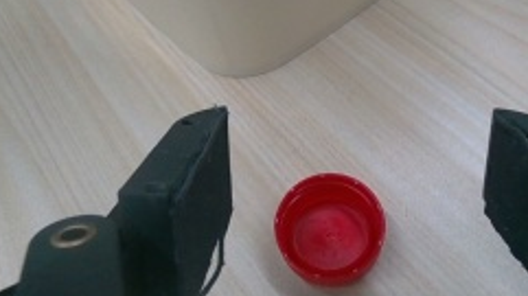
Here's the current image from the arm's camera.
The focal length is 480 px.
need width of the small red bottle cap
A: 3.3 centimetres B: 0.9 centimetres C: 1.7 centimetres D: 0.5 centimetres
A
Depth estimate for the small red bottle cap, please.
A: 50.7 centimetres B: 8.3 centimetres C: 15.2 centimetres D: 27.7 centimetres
C
